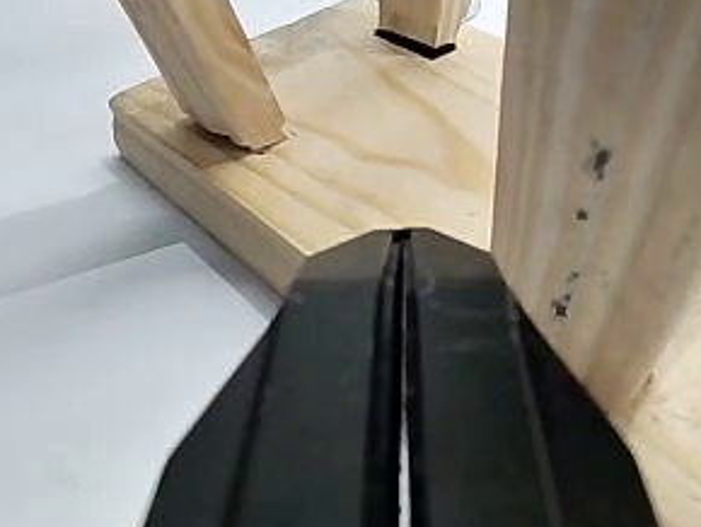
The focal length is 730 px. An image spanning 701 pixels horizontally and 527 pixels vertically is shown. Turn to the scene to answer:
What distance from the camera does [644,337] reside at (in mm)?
121

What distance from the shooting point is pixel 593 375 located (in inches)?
5.23

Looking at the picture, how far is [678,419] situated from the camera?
0.472 ft

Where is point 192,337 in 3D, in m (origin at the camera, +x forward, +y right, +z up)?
(0.216, -0.045, -0.021)

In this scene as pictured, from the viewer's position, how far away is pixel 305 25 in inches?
11.75

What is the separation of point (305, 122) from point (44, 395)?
0.381ft

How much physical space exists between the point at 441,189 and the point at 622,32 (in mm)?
131

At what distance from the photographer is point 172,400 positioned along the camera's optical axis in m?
0.20

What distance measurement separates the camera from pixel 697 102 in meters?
0.09

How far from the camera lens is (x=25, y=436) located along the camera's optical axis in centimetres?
19.7

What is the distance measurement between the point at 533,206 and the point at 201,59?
13.7 centimetres

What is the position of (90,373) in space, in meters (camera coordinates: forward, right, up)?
(0.210, -0.071, -0.030)

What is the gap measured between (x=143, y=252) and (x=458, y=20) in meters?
0.14

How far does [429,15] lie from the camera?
0.860 ft

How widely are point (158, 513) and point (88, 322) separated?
0.568 ft

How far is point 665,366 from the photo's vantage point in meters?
0.15

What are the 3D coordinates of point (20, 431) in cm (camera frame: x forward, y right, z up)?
(19.9, -8.4, -4.3)
